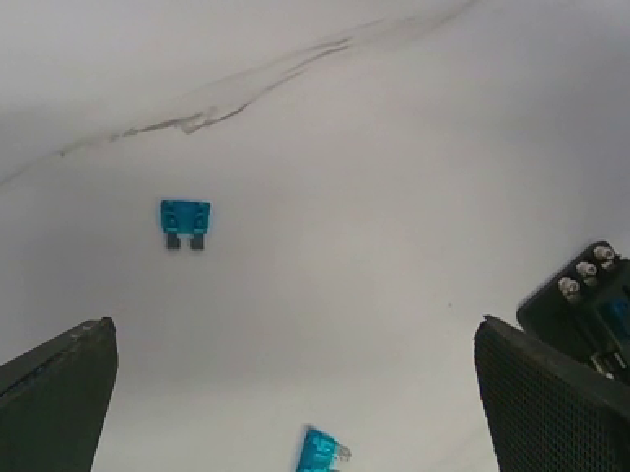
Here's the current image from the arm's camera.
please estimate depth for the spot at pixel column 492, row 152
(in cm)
~31.4 centimeters

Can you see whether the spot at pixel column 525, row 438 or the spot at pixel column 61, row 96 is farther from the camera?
The spot at pixel column 61, row 96

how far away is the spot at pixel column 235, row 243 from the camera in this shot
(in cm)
~25.1 centimeters

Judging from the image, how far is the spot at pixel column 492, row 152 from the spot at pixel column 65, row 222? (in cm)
~20.0 centimeters

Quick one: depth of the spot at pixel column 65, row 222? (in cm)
~22.9 centimeters

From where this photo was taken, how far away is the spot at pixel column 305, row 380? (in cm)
~24.6 centimeters

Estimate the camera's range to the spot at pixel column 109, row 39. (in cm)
~25.6 centimeters

